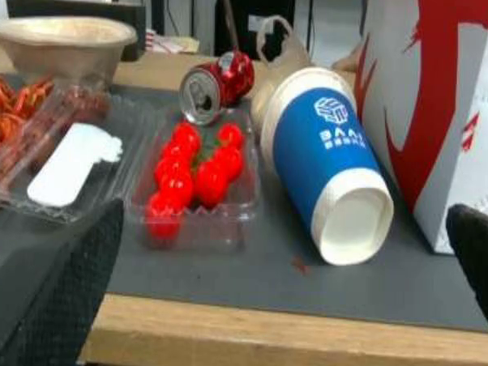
- the blue cup at pixel x=330, y=163 width estimate (cm): 7.4
- range to the blue cup at pixel x=330, y=163 (cm): 28.0
